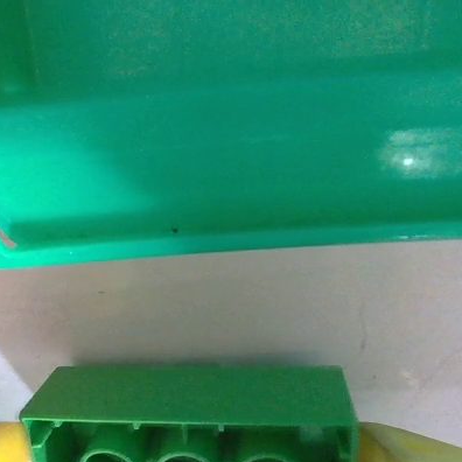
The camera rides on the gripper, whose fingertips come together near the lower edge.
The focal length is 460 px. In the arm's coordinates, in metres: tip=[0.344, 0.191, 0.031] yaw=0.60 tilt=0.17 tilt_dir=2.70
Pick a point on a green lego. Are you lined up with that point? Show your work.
Green lego: at (189, 460)
Spot straight below the gripper: (186, 443)
Error right in the image ~ 0.000 m
Error up in the image ~ -0.006 m
Image right, in the arm's axes = (cos(yaw), sin(yaw)) = (cos(0.60), sin(0.60)) = (0.825, 0.565)
Image up, in the arm's axes = (-sin(yaw), cos(yaw)) = (-0.565, 0.825)
Move = error right * image right + error up * image up = 0.000 * (0.825, 0.565) + (-0.006) * (-0.565, 0.825) = (0.003, -0.005) m
New position = tip + move = (0.344, 0.191) + (0.003, -0.005) = (0.347, 0.186) m
Length of the move = sqrt(0.003**2 + (-0.005)**2) = 0.006 m
Lined up (within 0.02 m)? 0.006 < 0.02, so yes
